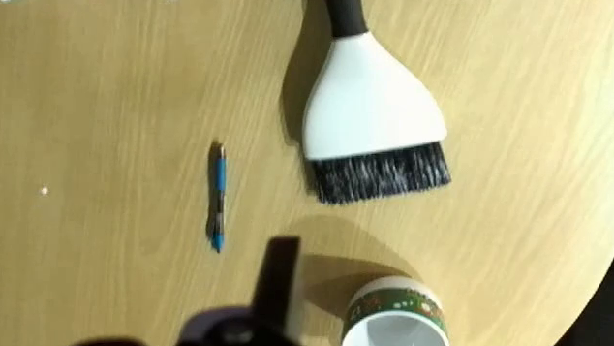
### Is the spot at <148, 41> further back in the scene than the spot at <129, 274>? Return a boolean.
False

### distance from camera to the spot at <196, 300>, in m? No need to be exact. Reply in plain English.
It's roughly 0.88 meters from the lens.

### How much is the distance from the spot at <196, 300> to the spot at <405, 224>, in m? No need to be exact. Reply in plain English.
Just about 0.28 meters.

### Can you tell how far the spot at <486, 197> is from the camera, in m? No need to be exact. Reply in plain English.
It's 0.78 meters away.

### How far back from the lens is the spot at <376, 242>, in m? No need to be exact. Reply in plain English.
It's about 0.82 meters away.

### Looking at this photo, what's the depth of the spot at <405, 224>, in m? No need to be exact. Reply in plain English.
It's 0.80 meters away.

